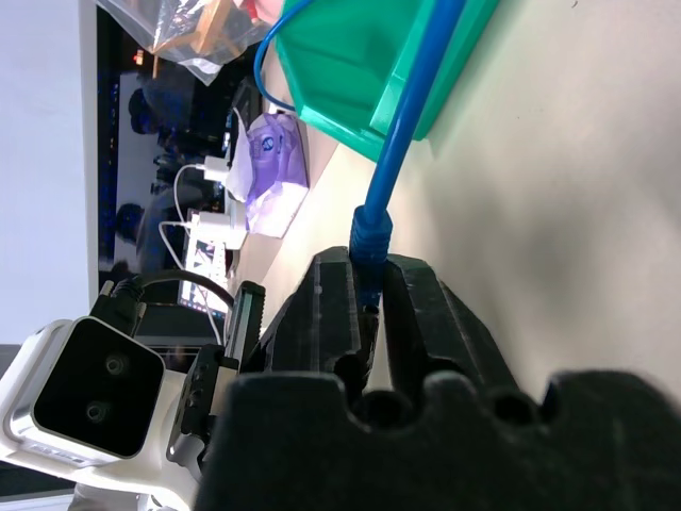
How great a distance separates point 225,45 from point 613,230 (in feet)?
1.573

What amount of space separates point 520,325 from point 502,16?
0.472ft

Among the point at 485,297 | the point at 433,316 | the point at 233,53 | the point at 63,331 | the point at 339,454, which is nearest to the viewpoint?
the point at 339,454

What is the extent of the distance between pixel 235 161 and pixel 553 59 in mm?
346

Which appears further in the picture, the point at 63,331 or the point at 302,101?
the point at 302,101

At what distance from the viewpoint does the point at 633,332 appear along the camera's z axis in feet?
0.436

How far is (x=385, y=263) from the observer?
102mm

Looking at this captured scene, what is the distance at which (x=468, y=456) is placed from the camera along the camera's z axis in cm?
4.8

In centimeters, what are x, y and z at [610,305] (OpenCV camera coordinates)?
(9.3, 1.7, 14.1)

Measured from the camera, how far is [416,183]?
0.824 ft

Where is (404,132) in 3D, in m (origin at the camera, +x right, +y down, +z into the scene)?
(0.014, -0.024, 0.084)

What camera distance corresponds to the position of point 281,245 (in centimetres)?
49.6

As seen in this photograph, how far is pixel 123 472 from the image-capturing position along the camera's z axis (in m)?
0.153

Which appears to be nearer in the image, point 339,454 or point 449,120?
point 339,454

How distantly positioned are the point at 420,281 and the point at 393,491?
1.90 inches

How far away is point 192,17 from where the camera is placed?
0.463 meters

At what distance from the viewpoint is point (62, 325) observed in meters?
0.152

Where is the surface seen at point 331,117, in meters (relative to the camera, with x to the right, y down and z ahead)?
(-0.002, -0.077, 0.237)

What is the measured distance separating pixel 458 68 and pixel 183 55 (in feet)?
1.321

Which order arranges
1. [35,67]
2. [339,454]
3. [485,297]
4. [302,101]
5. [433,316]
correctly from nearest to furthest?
[339,454], [433,316], [485,297], [302,101], [35,67]

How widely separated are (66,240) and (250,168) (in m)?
0.851

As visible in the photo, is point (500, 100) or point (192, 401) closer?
point (192, 401)

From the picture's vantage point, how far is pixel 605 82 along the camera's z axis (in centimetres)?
14.8
